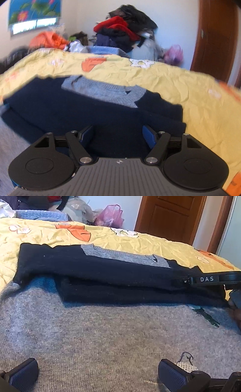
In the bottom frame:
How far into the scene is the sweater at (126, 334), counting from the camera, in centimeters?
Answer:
18.4 centimeters
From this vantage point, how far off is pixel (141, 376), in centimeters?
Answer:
14.4 centimeters
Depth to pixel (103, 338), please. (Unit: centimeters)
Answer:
17.2 centimeters
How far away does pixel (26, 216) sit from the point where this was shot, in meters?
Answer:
0.659 meters
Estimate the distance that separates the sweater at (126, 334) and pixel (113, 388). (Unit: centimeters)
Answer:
6.5 centimeters
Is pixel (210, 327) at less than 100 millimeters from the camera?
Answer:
no
